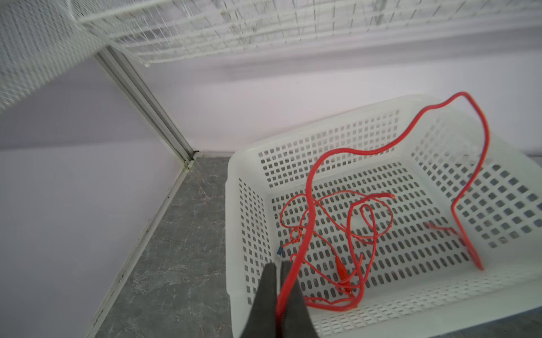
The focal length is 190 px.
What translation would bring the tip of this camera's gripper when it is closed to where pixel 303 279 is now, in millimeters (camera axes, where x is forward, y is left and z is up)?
(182, -42, -104)

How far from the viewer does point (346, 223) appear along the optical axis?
30.9cm

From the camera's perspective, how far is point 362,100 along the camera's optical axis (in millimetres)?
336

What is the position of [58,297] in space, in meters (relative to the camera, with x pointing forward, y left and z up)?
(0.310, 0.354, -0.201)

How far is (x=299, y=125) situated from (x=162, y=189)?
0.378m

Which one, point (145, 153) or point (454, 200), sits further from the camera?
point (145, 153)

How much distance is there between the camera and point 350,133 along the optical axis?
0.332m

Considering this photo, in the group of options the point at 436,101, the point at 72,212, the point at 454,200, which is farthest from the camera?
the point at 72,212

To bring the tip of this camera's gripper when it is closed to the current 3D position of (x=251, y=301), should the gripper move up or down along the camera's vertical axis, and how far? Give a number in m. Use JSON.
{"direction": "down", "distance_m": 0.086}

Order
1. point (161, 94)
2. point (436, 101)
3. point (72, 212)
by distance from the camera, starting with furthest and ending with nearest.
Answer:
point (161, 94)
point (72, 212)
point (436, 101)

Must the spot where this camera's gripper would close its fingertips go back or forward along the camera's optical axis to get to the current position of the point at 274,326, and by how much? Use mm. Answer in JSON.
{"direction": "back", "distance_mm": 34}

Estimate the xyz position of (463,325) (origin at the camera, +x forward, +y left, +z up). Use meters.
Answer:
(0.147, -0.147, -0.116)

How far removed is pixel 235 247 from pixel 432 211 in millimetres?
300

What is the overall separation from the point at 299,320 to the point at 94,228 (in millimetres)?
456

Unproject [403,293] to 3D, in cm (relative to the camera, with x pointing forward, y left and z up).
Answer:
(23.9, -16.3, -15.0)

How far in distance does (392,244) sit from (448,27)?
0.283m

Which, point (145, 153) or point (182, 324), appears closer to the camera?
point (182, 324)

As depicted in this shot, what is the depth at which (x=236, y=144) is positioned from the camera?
482mm

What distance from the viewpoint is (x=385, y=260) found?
26.8cm

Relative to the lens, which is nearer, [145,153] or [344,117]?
[344,117]

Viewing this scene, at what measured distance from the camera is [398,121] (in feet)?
1.075

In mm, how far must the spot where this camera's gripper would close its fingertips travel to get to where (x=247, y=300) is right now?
134

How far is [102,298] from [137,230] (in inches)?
4.91

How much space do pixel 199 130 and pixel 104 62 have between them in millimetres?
203

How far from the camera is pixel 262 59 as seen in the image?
321mm

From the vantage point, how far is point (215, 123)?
448mm

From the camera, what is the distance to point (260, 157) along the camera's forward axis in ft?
1.090
